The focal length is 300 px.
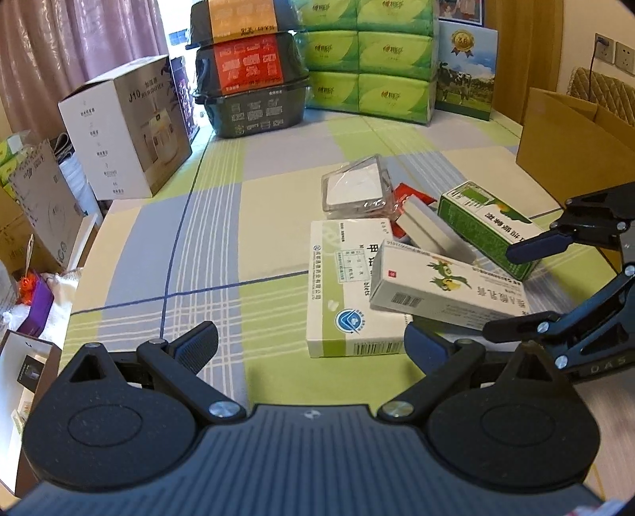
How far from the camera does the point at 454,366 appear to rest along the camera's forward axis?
0.255 ft

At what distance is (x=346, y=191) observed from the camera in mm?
277

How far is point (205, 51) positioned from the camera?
36.9 cm

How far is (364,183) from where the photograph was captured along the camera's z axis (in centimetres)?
27.4

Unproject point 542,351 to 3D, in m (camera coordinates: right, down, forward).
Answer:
(0.076, 0.032, 0.072)

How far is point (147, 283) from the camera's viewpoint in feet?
0.850

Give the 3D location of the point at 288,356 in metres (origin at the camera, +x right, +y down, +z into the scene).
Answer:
(-0.017, 0.073, 0.201)

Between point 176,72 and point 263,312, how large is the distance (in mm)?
427

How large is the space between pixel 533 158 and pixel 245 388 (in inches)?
17.94

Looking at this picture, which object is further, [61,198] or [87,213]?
[87,213]

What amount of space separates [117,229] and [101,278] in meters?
0.086

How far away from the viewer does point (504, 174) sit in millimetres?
350

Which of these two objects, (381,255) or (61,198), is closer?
(381,255)

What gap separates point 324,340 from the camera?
0.183 metres

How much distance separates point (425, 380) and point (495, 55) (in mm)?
612

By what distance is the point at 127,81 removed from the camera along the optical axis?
268 millimetres

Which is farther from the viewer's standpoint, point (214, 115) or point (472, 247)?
point (214, 115)

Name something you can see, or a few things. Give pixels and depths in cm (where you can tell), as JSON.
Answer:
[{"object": "flat white-and-green medicine box", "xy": [341, 286], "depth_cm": 21.1}, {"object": "open cardboard box", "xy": [556, 135]}, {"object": "clear plastic case", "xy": [355, 189]}, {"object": "green bird", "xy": [445, 286], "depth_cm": 17.5}, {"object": "checked tablecloth", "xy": [199, 254], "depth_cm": 28.2}, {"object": "green box", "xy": [488, 226], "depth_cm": 23.4}]
